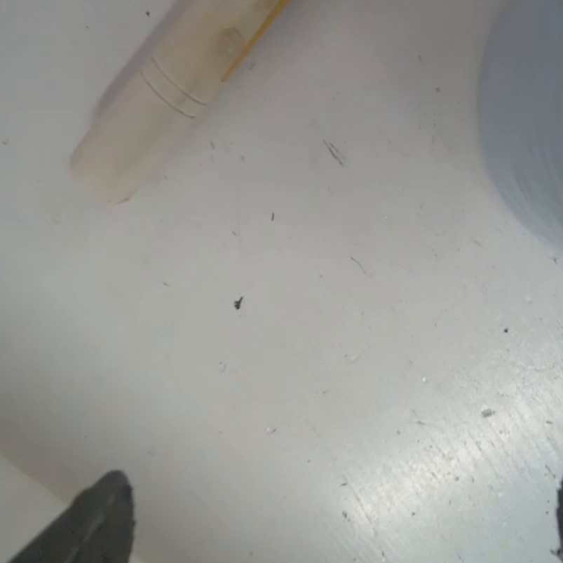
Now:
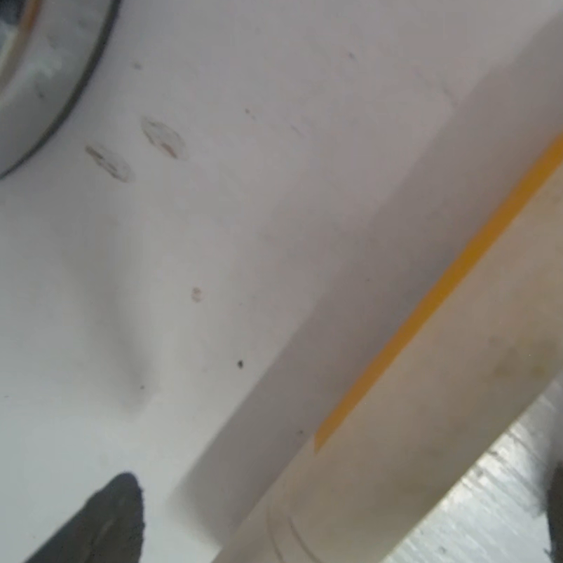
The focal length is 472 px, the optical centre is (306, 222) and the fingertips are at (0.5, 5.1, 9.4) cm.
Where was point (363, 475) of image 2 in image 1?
[191, 26]
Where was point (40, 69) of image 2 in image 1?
out of view
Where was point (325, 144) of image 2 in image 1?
out of view
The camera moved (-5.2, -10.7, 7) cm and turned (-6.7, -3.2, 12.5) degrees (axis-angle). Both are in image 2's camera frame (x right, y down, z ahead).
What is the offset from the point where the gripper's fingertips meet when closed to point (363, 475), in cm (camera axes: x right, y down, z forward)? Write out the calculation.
Match in image 1: (191, 26)
Lens distortion: small, but non-square pixels can throw off triangulation
Depth by eye: about 7.7 cm
Right of the camera: about 0.9 cm
Down from the camera: about 3.9 cm
From the fingertips = (right, down, depth) - fingertips = (0.9, 3.9, 7.7) - (0.5, 5.1, 9.4) = (0.4, -1.2, -1.7) cm
Would closing now pinch that exact spot? no
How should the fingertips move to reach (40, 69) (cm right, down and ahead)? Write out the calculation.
Match in image 1: out of view, so can't triangulate
Depth by eye: about 7.8 cm
Right of the camera = (x - centre x) * depth / focal length = (40 - 306) * 7.8 / 472 = -4.4 cm
Down from the camera = (y - centre y) * depth / focal length = (69 - 222) * 7.8 / 472 = -2.5 cm
From the fingertips = (right, down, depth) - fingertips = (-4.4, -2.5, 7.8) - (0.5, 5.1, 9.4) = (-4.9, -7.6, -1.6) cm
Would closing now pinch that exact spot? no
